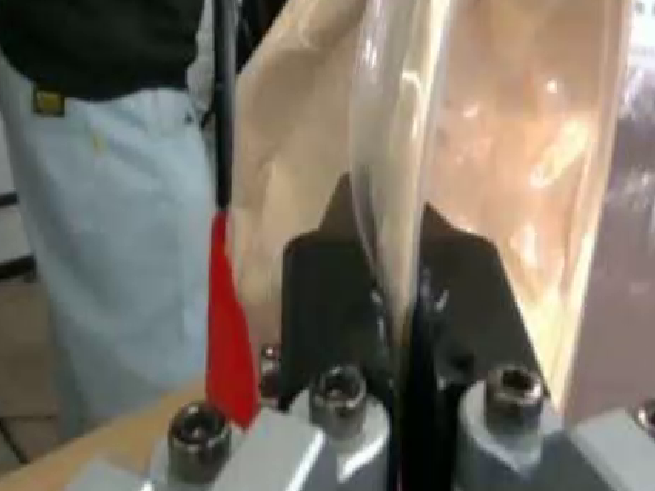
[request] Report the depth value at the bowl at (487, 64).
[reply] The z-distance from the camera to the bowl at (487, 64) is 193mm.
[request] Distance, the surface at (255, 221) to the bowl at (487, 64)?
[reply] The straight-line distance between the surface at (255, 221) and the bowl at (487, 64) is 73mm.
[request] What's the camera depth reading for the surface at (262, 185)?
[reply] The camera sees the surface at (262, 185) at a depth of 174mm.
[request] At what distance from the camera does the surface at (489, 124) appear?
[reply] The distance between the lens and the surface at (489, 124) is 198mm.
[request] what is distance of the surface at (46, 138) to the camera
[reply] The depth at the surface at (46, 138) is 979mm.
